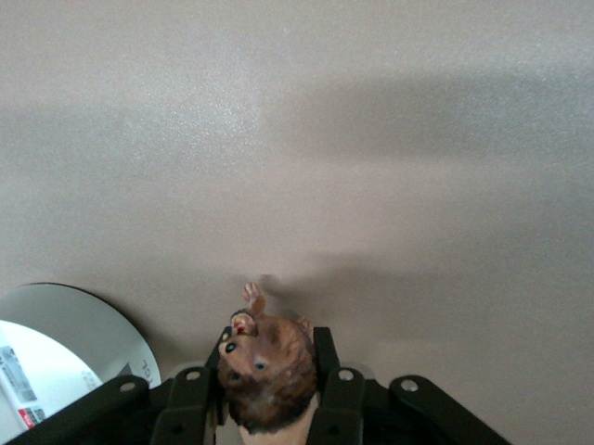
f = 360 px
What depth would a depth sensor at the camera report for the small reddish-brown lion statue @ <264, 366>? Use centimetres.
11.3 cm
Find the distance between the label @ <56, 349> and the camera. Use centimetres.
16.4 cm
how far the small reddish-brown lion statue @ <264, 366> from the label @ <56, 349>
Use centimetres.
11.4 cm
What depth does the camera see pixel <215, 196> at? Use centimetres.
17.1 cm
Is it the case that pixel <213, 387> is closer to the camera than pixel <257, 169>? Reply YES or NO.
YES
